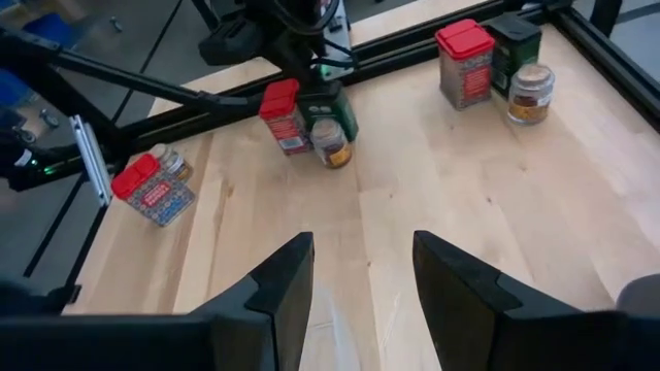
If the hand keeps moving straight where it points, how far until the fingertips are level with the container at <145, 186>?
Approximately 0.305 m.
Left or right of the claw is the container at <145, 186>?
From what I can see, left.
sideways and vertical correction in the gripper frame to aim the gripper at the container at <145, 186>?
Go 0.251 m left and 0.094 m down.
